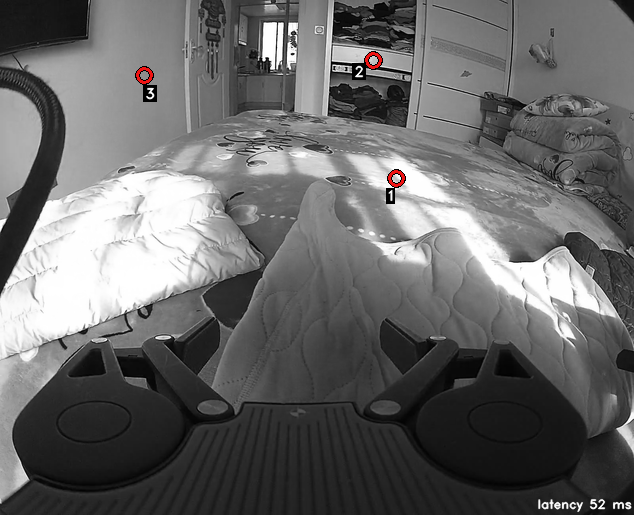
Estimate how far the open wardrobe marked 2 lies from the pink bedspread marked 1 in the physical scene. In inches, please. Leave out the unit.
78.3
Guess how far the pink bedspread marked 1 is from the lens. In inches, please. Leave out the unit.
23.7
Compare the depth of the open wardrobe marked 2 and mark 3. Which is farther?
open wardrobe marked 2
